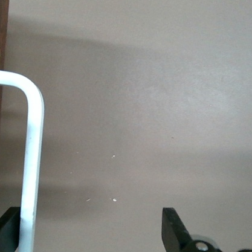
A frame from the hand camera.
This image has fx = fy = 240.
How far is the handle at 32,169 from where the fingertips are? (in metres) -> 0.065
